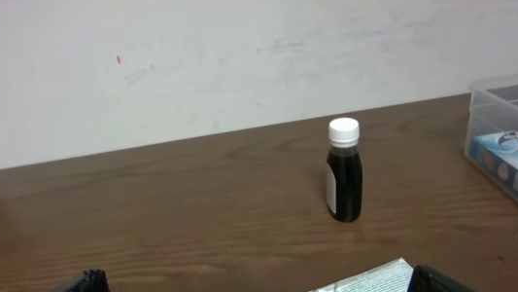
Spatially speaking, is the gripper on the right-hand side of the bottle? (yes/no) No
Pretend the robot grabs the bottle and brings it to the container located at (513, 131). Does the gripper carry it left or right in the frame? Right
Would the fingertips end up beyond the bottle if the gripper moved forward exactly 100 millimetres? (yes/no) No
